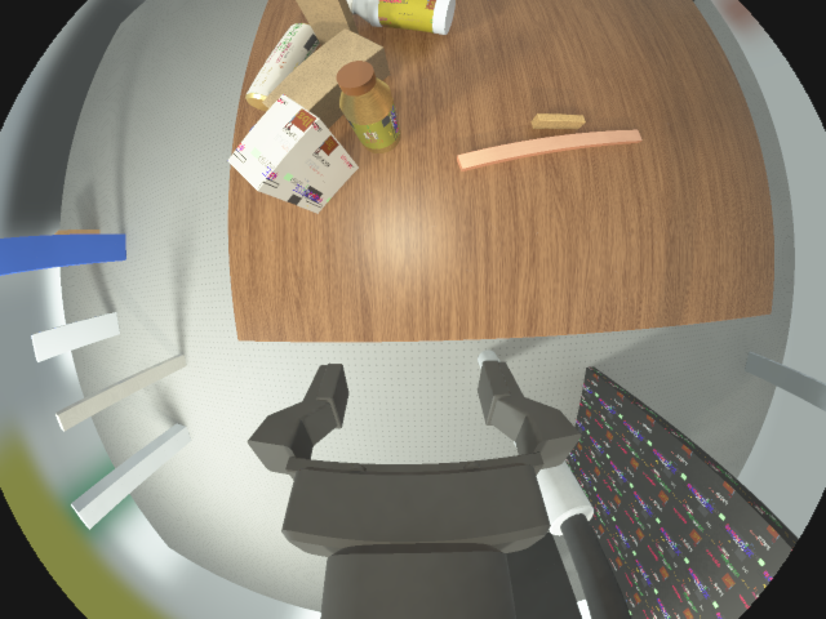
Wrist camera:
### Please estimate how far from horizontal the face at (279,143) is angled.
0°.

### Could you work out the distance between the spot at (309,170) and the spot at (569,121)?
29.8 centimeters.

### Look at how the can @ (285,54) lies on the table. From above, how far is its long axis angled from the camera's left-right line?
69°.

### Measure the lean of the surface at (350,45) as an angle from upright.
90°.

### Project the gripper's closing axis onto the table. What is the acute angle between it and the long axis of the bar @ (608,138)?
17°.

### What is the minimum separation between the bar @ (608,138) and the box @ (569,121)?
1.0 centimeters.

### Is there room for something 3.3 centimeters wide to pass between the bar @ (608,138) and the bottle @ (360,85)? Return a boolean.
True

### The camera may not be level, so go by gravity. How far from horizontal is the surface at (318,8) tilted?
90°.

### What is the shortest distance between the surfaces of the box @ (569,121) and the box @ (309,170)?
21.7 centimeters.

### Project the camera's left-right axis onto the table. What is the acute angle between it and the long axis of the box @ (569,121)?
11°.

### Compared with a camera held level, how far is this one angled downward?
80°.

